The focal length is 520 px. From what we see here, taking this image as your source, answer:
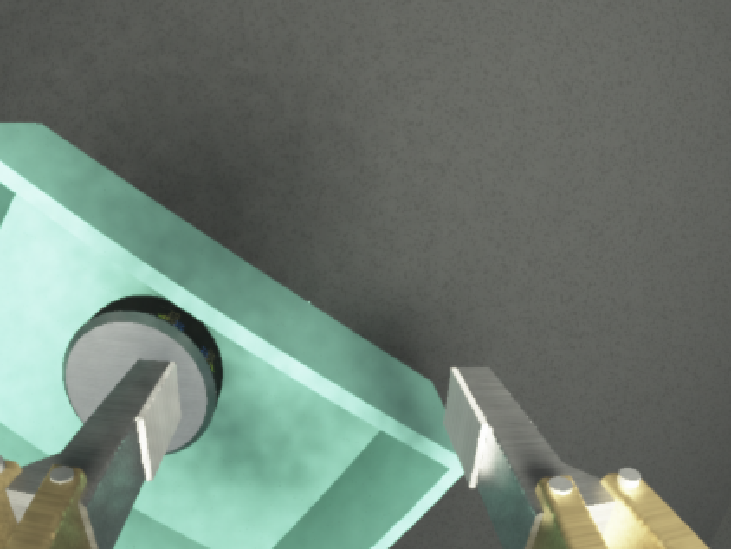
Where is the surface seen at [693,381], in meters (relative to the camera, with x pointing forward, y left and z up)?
(0.323, -0.244, -0.078)

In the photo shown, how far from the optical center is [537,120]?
262mm

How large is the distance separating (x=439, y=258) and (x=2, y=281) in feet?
0.82

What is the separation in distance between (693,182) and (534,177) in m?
0.12

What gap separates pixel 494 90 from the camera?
25.6cm

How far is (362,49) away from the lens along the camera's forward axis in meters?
0.24

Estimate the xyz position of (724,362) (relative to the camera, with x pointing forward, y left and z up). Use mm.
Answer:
(324, -275, -66)

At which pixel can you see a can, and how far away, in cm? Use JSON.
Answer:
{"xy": [146, 338], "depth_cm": 23.0}

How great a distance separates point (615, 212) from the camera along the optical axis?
281mm

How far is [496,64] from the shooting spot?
0.25m

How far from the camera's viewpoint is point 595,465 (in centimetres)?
33.0

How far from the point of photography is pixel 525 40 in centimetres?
25.0

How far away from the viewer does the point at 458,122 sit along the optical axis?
0.846ft

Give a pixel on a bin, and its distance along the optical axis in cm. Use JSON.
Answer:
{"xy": [267, 444], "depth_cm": 29.1}
